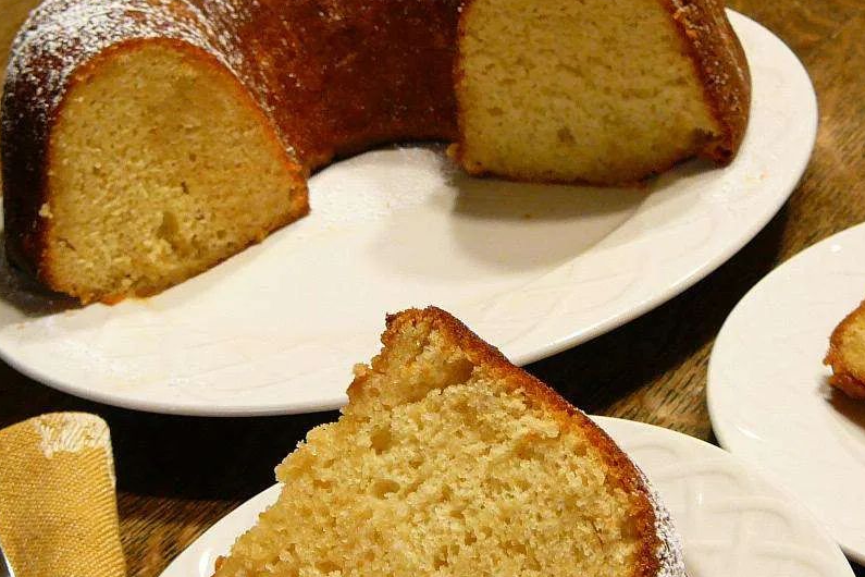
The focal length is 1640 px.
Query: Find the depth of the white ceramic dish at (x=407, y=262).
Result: 0.617 m
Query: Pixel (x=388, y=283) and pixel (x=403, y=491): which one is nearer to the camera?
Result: Pixel (x=403, y=491)
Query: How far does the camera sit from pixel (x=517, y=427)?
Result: 0.409 m
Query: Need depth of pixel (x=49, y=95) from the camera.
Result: 0.612 m
